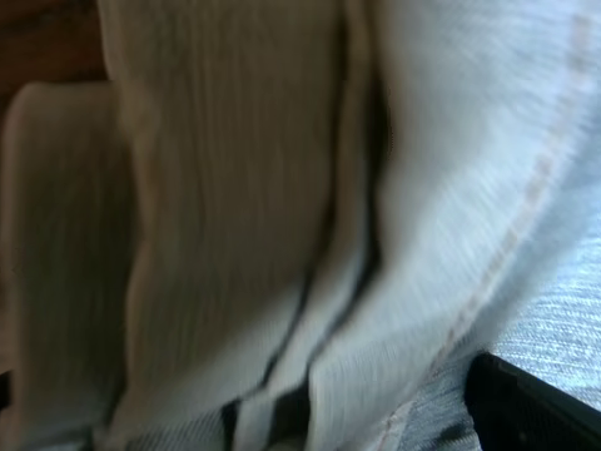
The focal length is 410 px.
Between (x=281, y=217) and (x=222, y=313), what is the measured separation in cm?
2.3

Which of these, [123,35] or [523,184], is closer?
[123,35]

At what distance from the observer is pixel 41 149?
0.239 feet

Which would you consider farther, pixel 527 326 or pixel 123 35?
pixel 527 326

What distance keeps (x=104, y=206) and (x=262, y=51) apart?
0.135 feet

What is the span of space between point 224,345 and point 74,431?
0.122ft

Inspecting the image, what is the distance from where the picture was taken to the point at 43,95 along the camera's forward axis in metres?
0.076

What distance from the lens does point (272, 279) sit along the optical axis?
0.082 meters

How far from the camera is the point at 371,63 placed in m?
0.079

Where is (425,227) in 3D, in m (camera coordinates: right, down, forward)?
(0.025, 0.000, 0.085)

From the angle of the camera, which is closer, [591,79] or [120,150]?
[120,150]

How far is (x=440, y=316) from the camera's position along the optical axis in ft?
0.305

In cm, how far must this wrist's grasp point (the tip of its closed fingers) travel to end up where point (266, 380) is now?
0.6

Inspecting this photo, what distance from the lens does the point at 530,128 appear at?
92mm

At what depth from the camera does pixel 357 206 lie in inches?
3.19

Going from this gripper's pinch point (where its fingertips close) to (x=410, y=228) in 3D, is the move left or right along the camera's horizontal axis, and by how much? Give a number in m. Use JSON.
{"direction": "right", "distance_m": 0.028}

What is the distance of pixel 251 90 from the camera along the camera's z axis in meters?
0.075

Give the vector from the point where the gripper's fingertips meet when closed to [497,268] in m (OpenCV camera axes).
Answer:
(0.052, -0.024, 0.002)

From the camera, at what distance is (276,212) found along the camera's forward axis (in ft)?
0.259

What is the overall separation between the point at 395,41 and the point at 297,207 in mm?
37

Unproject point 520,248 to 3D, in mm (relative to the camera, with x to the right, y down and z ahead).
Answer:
(52, 5, 99)

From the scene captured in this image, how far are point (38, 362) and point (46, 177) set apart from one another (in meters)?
0.036

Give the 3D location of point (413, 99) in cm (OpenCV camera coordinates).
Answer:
(2.2, -2.5, 8.1)

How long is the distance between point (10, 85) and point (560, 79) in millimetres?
116
